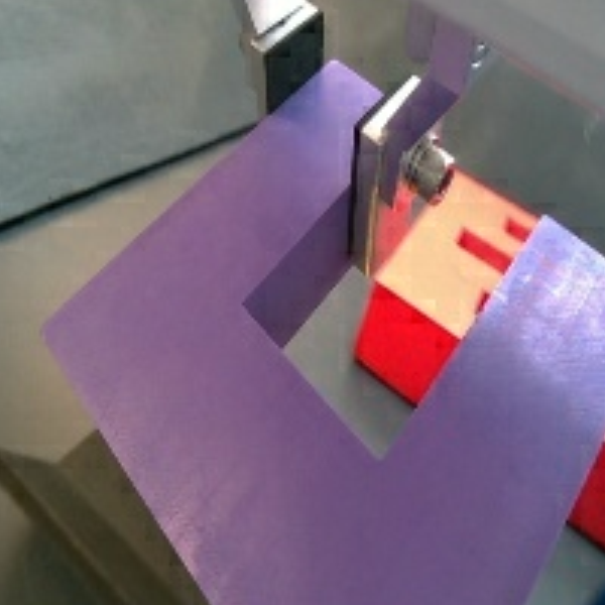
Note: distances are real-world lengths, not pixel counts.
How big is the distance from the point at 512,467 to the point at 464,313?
9.27 inches

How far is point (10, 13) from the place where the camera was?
34.4 cm

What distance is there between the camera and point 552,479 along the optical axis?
86mm

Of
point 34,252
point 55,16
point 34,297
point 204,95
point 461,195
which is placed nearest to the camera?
point 34,297

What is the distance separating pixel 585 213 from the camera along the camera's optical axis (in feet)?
1.667

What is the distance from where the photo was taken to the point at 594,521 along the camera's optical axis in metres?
0.283

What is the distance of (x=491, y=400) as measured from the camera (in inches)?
3.64

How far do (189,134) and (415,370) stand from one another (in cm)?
28.4

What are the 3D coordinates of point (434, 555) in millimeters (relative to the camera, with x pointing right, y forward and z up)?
(23, 81, -33)

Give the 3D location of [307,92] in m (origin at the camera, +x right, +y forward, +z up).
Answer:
(0.001, 0.132, 0.044)

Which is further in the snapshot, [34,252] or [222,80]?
[222,80]

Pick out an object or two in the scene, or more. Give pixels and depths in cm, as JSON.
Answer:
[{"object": "board", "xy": [549, 370], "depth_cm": 9.4}]

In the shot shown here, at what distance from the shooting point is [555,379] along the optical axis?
0.093 metres

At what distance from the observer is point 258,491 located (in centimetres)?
8.7

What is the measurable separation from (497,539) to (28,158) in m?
0.358

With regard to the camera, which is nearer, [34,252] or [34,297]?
[34,297]

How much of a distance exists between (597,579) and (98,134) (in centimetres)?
42.0

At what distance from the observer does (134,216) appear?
0.374 m
